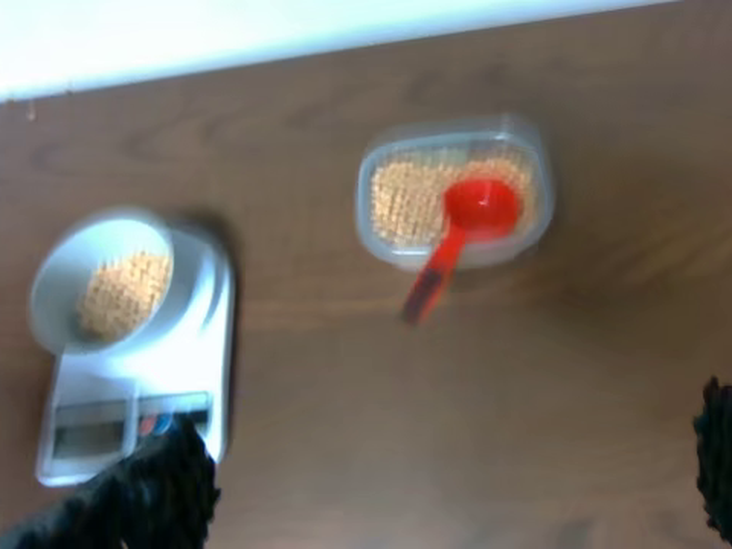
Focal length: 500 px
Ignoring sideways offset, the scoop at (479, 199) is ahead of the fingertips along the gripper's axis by 34 centimetres.
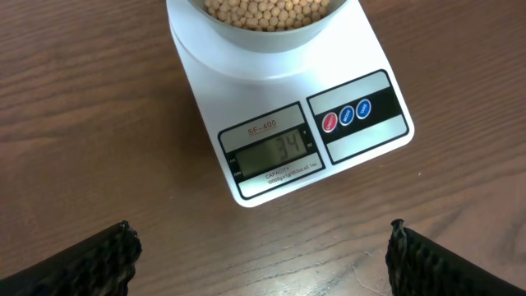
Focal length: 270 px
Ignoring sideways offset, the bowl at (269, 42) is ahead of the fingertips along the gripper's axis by 11 centimetres.
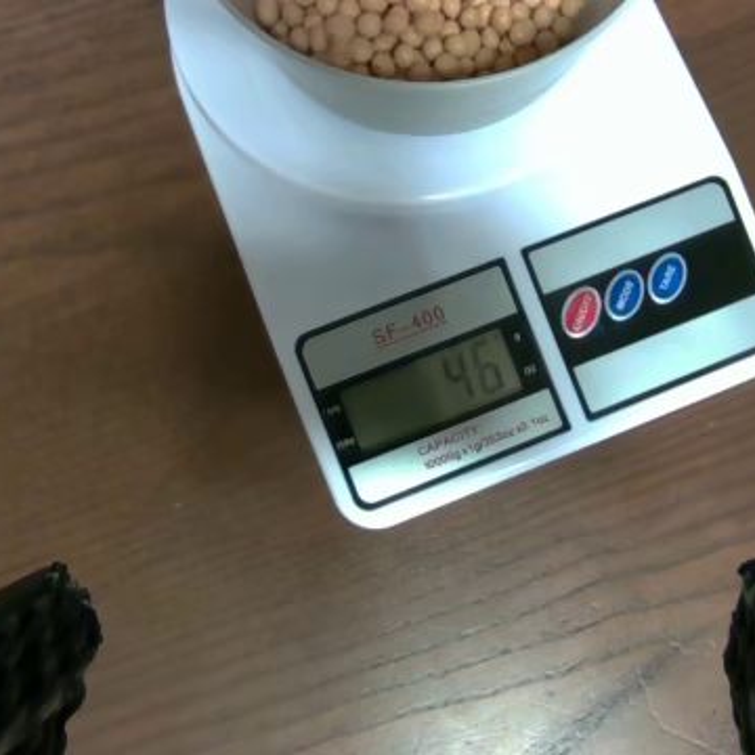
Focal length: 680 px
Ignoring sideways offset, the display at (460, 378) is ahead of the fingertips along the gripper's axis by 11 centimetres.
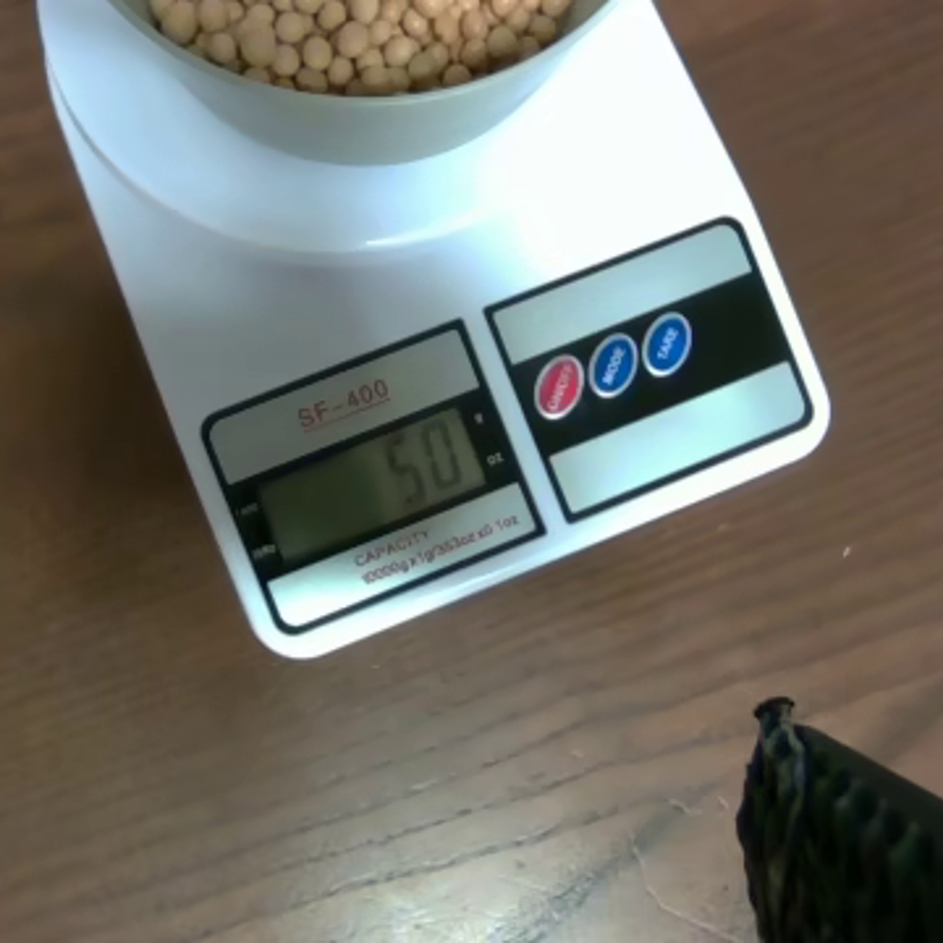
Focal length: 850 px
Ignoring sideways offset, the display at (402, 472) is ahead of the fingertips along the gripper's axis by 11 centimetres.
